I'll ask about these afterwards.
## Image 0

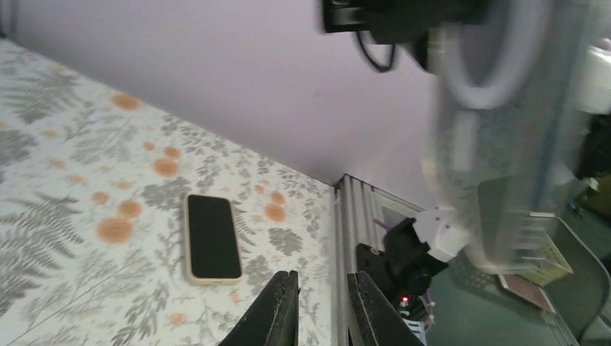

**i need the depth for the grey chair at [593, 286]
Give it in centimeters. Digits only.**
85.2

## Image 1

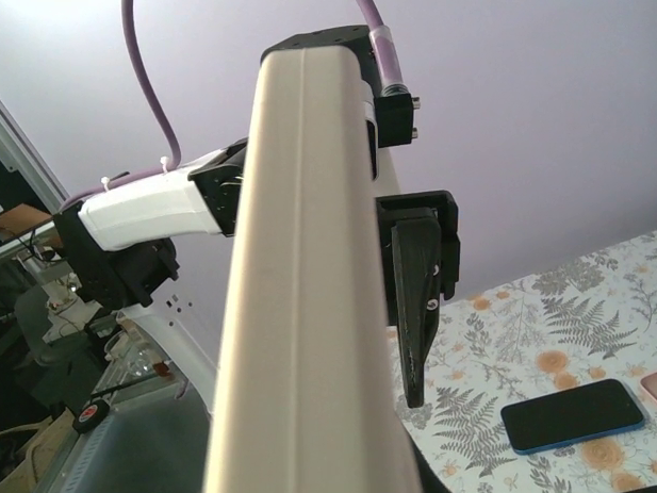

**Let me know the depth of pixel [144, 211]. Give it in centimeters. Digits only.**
40.3

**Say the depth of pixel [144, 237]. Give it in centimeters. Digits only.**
43.0

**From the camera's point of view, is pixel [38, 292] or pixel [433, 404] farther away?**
pixel [38, 292]

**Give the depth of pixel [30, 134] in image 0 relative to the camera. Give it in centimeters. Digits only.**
49.4

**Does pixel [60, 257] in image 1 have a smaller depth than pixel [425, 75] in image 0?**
No.

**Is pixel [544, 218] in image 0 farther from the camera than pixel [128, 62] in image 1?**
No.

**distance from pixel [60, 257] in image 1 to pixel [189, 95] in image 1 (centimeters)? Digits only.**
54.0

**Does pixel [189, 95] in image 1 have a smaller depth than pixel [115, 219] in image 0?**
No.

